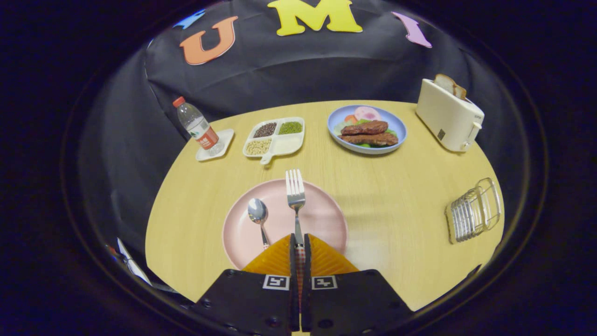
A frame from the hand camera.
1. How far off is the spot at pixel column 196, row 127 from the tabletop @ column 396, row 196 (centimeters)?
about 52 centimeters
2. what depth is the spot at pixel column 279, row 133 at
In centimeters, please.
about 40 centimeters
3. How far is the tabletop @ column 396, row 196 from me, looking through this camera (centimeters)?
about 24 centimeters
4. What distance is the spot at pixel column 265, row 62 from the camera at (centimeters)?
about 44 centimeters
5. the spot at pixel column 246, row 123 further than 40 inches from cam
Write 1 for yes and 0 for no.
0
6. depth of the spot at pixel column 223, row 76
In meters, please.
about 0.46 meters
